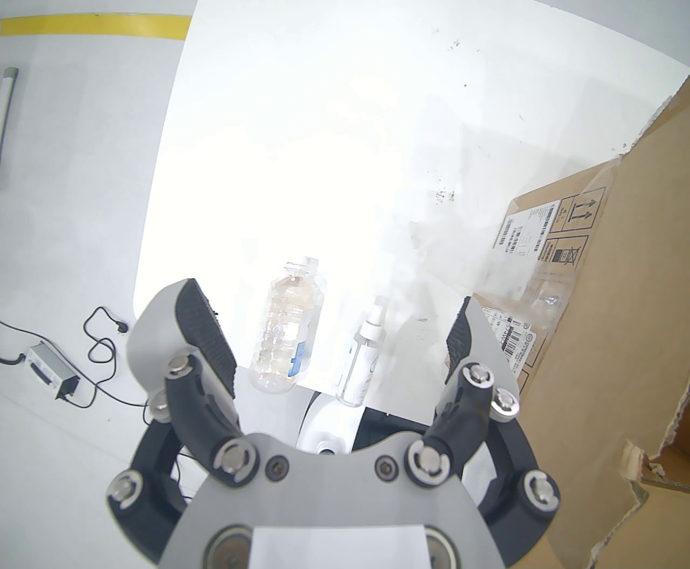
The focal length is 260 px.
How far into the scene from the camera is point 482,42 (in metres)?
0.298

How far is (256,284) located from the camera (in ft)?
1.223

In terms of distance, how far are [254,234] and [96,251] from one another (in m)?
1.137

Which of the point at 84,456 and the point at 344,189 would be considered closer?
the point at 344,189

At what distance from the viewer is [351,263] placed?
0.356 m

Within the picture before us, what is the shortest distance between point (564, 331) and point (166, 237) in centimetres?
46.8

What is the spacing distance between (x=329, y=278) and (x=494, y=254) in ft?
0.709

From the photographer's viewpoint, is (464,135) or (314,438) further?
(314,438)

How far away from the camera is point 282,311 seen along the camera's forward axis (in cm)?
37.5

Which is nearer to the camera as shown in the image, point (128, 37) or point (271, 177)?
point (271, 177)

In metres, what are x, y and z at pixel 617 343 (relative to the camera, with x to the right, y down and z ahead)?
(0.136, 0.028, 0.115)

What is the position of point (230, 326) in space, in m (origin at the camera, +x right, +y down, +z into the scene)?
(-0.159, 0.059, 0.385)

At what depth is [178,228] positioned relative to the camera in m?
0.374

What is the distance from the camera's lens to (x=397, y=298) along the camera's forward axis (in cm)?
35.6

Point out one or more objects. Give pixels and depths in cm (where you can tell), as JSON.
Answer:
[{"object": "clear plastic bottle", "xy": [289, 345]}, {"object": "white spray bottle", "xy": [366, 356], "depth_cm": 33.2}]

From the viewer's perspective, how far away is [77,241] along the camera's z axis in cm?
105.0

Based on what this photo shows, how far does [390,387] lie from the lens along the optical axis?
1.221ft

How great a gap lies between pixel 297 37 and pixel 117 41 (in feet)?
4.244
